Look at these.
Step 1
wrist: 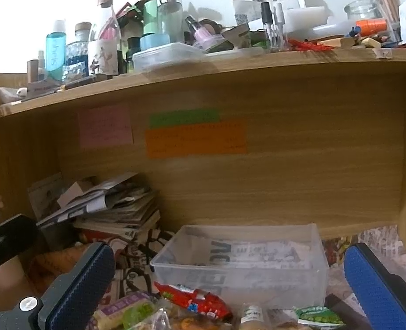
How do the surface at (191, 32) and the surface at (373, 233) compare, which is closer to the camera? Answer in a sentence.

The surface at (191, 32) is the nearer one.

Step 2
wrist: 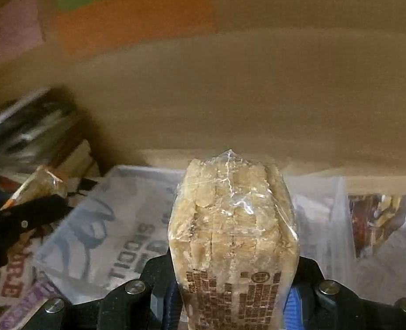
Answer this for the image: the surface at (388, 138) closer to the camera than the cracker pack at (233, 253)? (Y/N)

N

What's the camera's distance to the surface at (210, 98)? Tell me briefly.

Roughly 11.0 in from the viewpoint.

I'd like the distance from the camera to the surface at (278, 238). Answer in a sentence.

That's 2.9 in.

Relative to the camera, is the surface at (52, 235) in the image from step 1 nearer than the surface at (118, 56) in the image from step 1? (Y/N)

N

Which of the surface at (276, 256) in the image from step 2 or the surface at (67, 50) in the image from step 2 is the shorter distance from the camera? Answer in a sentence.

The surface at (276, 256) in the image from step 2 sits closer.

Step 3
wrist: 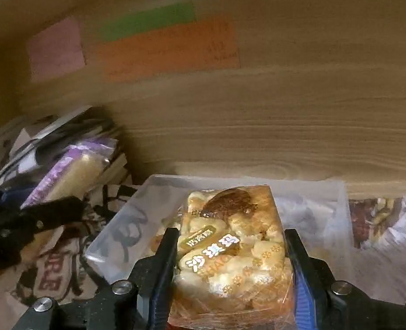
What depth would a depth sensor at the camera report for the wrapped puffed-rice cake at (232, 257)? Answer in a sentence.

The wrapped puffed-rice cake at (232, 257) sits about 3.7 in away.

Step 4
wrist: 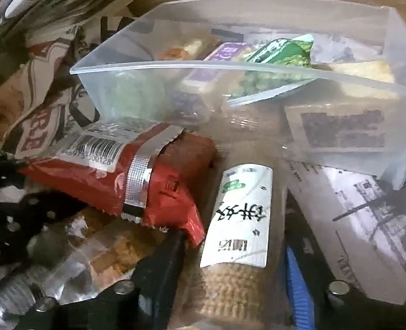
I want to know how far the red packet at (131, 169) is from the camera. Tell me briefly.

4.7 in, roughly.

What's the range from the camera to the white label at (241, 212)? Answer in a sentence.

That's 4.2 in.

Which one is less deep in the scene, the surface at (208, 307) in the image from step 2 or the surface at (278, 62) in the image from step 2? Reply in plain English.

Going with the surface at (208, 307) in the image from step 2.

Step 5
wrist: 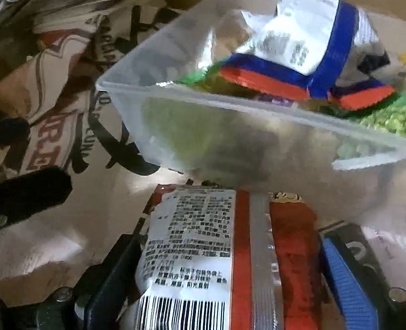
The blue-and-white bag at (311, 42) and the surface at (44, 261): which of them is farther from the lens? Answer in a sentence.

My answer is the surface at (44, 261).

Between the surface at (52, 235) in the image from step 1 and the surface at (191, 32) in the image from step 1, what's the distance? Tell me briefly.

Looks like 20.3 in.

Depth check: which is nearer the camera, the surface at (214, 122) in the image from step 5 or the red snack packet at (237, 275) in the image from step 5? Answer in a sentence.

Pretty sure it's the red snack packet at (237, 275) in the image from step 5.

